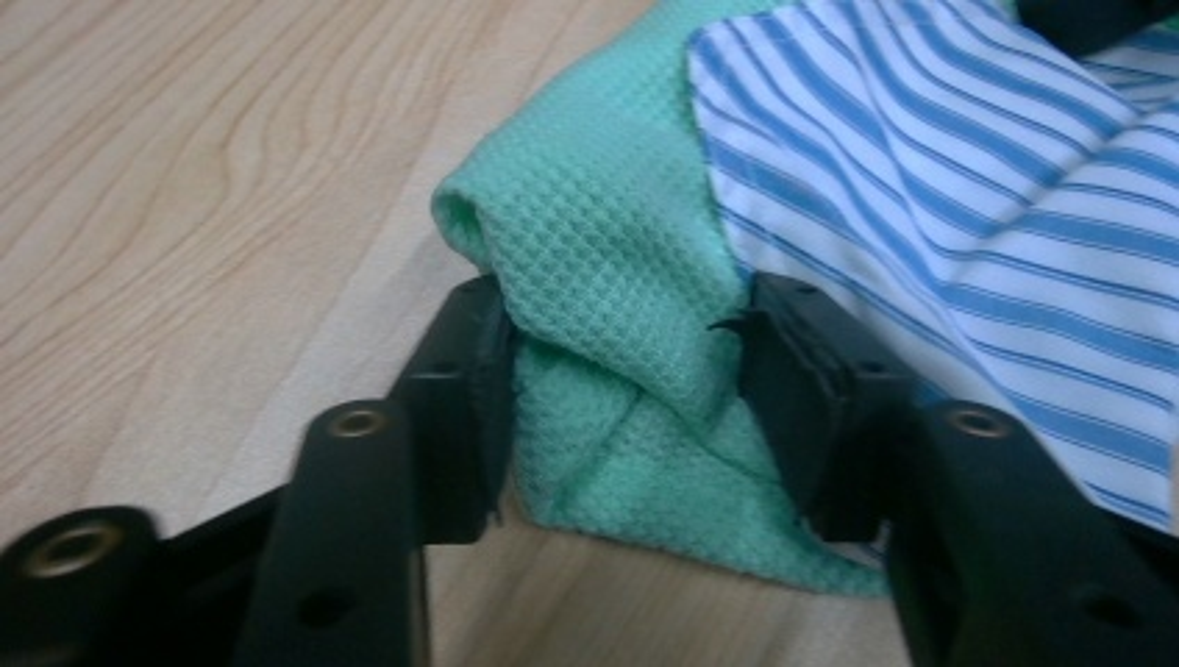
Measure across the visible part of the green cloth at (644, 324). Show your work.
Real size: about 8.9 cm
Endpoints: (594, 57), (688, 554)
Apparent size = sqrt((688 - 594)^2 + (554 - 57)^2) = 506 px
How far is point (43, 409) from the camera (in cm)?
10.3
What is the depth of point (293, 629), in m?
0.047
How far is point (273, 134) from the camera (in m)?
0.126
